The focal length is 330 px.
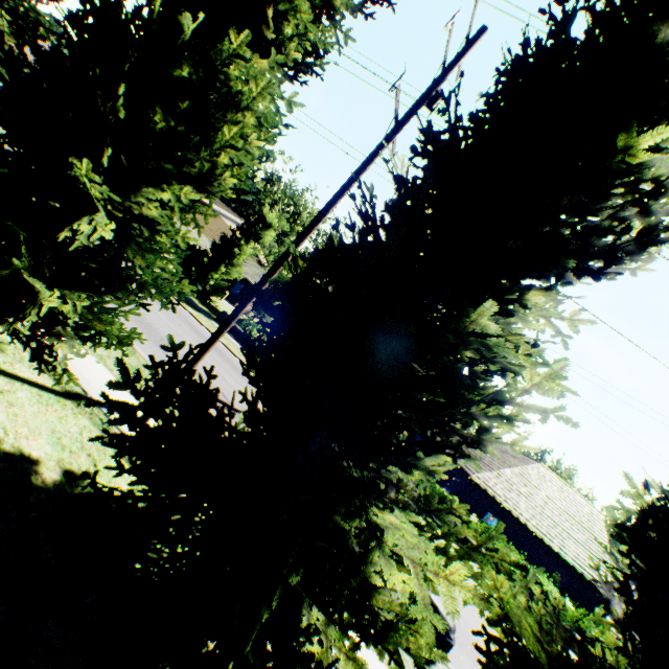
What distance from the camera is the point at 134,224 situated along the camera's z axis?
18.1ft

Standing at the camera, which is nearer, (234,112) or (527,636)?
(527,636)

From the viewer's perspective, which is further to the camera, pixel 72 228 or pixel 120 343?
pixel 120 343

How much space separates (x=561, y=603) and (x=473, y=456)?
80.7 ft

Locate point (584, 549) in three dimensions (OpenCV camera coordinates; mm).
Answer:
(16793, 14409, 22438)

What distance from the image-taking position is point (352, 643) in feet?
9.42

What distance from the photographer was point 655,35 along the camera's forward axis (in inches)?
141

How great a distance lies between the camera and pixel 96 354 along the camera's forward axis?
331 inches

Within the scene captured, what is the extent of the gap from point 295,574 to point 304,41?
7.89 meters

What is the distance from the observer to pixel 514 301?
11.3 ft

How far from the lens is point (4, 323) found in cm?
586

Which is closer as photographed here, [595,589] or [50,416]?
[50,416]

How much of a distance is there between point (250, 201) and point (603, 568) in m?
62.1

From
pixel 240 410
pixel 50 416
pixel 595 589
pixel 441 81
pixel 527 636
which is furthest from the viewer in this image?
pixel 595 589

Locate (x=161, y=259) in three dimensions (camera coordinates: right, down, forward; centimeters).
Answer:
(-264, -114, 511)

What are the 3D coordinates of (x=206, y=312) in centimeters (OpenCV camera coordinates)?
(-898, -158, 2345)

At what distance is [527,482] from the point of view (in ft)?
80.6

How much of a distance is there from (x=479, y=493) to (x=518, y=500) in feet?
9.86

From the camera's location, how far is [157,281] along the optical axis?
6.49 meters

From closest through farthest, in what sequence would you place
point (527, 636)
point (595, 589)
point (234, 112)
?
point (527, 636) < point (234, 112) < point (595, 589)

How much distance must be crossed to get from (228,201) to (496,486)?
192 ft

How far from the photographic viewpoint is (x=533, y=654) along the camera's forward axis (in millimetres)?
4055

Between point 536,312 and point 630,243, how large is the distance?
124 centimetres
